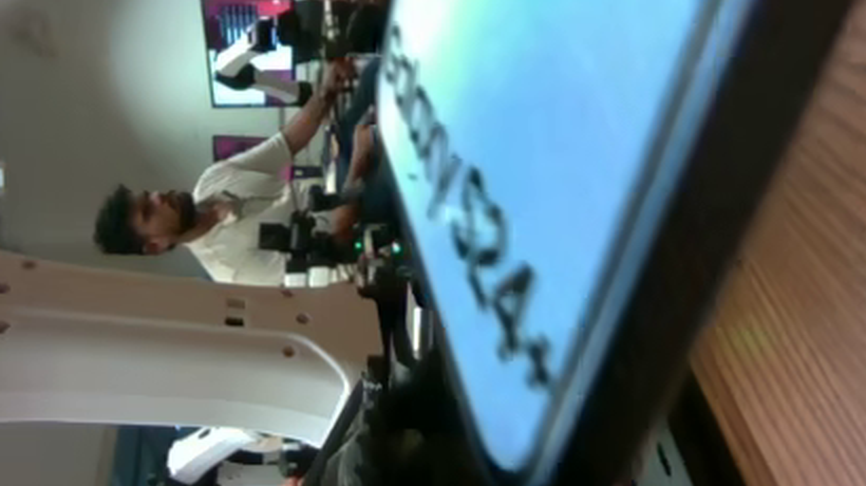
For alignment with the phone at pixel (x=617, y=62), the direction of travel is right.
The z-distance from the camera to the phone at pixel (x=617, y=62) is 43 mm.
